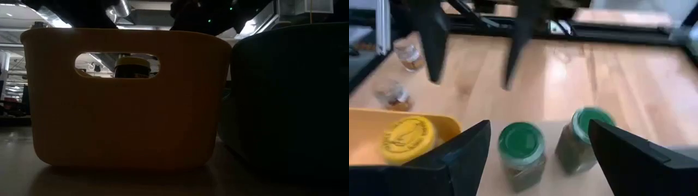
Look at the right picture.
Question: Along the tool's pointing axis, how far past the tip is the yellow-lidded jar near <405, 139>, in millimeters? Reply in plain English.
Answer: Moving straight along its axis, the tool tip reaches the level of the yellow-lidded jar near <405, 139> after 50 millimeters.

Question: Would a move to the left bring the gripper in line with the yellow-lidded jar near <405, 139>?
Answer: yep

